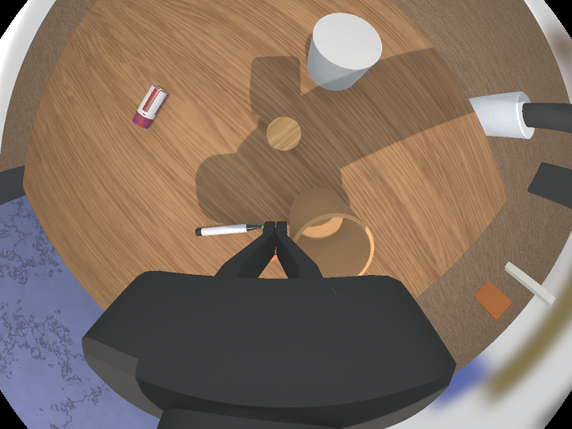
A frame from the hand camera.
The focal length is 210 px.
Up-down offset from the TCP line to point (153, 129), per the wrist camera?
Up 10.4 cm
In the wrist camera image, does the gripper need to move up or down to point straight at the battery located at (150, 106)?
Up
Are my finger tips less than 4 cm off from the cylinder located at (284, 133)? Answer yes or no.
No
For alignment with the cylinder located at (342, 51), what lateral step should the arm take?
Right 5.3 cm
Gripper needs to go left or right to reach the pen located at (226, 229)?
Left
